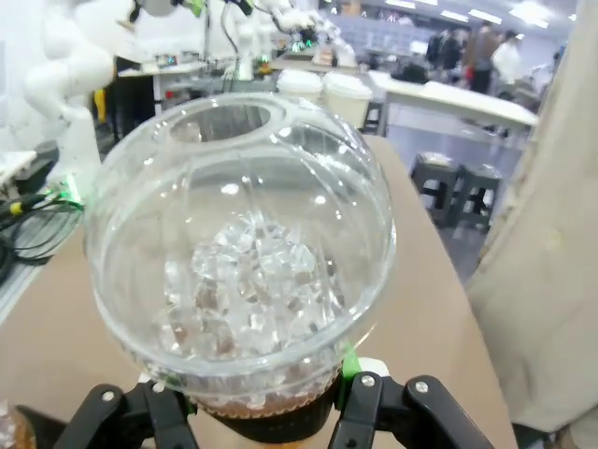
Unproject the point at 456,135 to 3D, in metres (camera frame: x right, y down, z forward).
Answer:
(2.090, -1.312, 4.072)

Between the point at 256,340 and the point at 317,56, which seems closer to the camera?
the point at 256,340

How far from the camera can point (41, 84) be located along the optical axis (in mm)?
567

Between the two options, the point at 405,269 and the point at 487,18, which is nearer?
the point at 405,269

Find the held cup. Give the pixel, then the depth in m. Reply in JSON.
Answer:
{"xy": [241, 271], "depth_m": 0.084}

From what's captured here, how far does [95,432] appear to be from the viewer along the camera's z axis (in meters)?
0.070

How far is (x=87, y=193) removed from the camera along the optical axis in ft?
2.528

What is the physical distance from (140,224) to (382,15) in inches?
225.12

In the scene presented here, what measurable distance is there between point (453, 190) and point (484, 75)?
11.965 feet

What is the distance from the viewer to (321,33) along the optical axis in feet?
7.609

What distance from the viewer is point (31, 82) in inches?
21.67

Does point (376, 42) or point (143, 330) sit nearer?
point (143, 330)

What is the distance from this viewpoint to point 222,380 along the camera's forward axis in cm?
7.2

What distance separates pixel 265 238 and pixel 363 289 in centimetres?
2.8

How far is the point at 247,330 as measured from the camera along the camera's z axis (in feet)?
0.257

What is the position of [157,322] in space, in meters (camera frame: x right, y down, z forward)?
(-0.036, 0.022, 0.078)

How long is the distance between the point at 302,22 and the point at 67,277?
2.358 m

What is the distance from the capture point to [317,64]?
2160mm
